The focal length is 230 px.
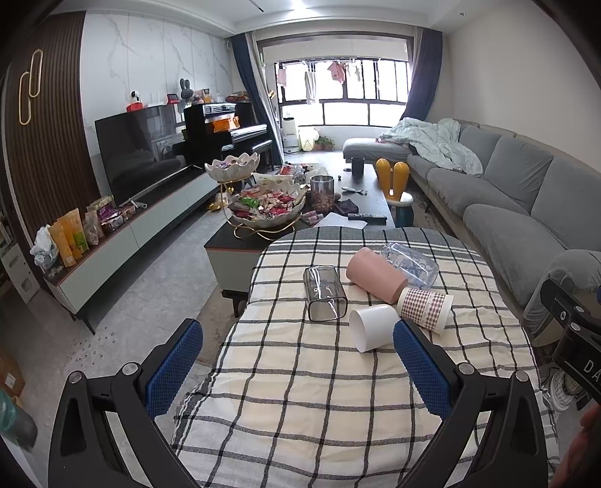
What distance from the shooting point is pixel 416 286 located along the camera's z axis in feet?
1.328

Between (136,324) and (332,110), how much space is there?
15.346ft

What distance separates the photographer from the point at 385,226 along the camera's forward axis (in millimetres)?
831

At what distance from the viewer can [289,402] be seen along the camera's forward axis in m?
0.275

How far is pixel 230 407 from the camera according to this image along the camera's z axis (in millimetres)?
269

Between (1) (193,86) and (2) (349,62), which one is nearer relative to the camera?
(1) (193,86)

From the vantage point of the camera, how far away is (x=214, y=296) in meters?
1.175

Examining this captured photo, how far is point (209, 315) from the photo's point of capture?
1068 millimetres

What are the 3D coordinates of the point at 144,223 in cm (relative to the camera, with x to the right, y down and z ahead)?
(-108.4, -22.6, 136.2)

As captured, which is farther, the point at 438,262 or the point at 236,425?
the point at 438,262

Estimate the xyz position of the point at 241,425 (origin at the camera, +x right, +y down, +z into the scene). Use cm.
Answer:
(-7.6, 23.2, 24.5)

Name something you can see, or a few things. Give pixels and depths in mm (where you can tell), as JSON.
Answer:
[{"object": "dark coffee table", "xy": [263, 240]}, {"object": "checked paper cup", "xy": [426, 309], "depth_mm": 327}, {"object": "pink cup", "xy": [375, 275], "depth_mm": 406}, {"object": "white cup", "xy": [372, 327], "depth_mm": 306}, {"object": "checked tablecloth", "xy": [300, 375], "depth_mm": 311}, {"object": "clear patterned cup", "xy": [411, 260]}]

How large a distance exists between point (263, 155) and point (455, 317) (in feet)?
10.501

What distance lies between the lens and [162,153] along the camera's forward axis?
5.769 feet

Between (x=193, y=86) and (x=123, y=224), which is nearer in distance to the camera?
(x=123, y=224)

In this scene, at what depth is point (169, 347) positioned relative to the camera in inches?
2.99

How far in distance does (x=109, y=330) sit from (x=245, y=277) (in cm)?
98.9

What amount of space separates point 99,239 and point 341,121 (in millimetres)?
4511
